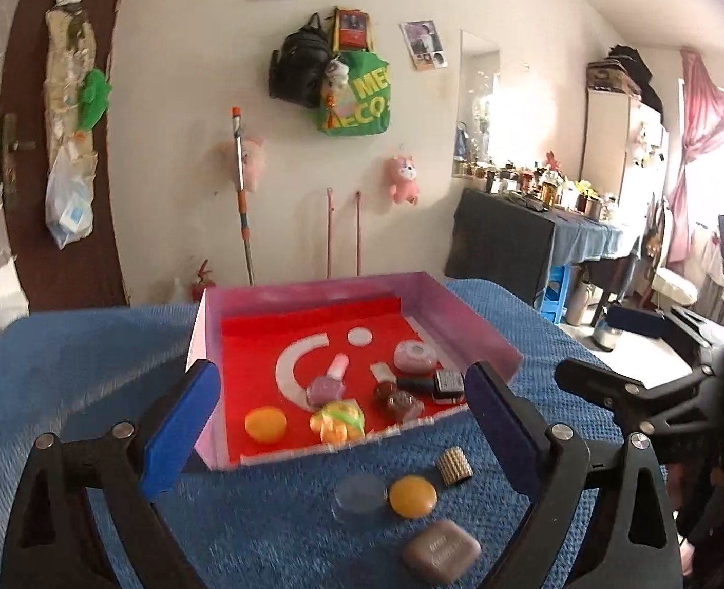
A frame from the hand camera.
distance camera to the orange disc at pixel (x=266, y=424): 26 centimeters.
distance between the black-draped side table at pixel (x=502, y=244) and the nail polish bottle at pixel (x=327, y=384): 137 centimeters.
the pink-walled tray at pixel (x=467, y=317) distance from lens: 38 centimeters.
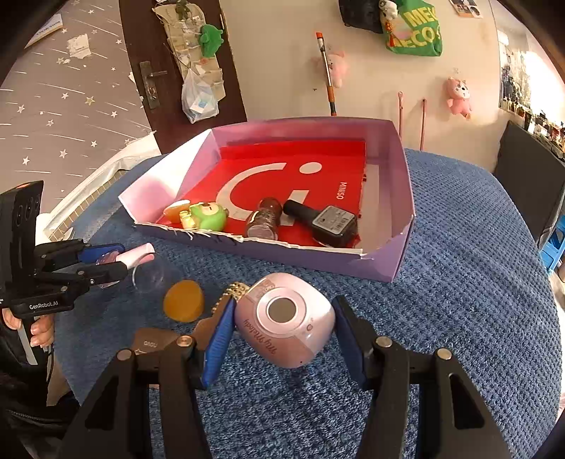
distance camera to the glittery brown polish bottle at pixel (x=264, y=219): 19 centimeters.
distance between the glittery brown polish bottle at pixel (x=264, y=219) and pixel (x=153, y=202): 19 centimeters.
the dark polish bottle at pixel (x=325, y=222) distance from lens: 18 centimeters.
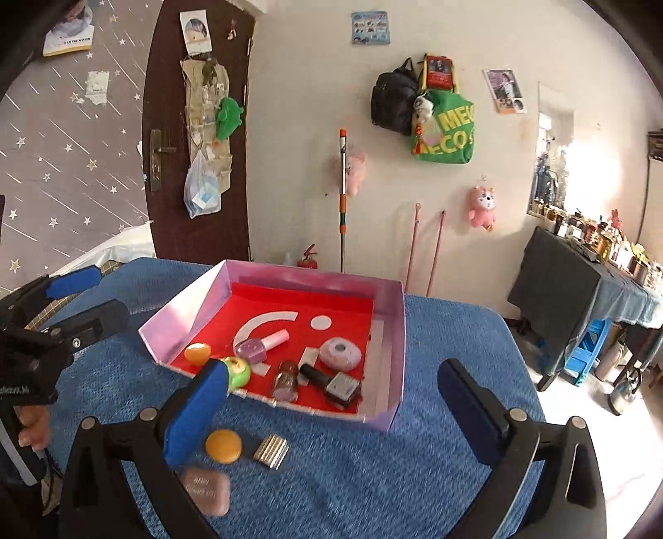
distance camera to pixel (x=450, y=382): 9 centimeters.
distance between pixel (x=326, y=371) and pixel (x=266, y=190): 142 centimeters.
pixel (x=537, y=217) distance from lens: 112 centimeters.
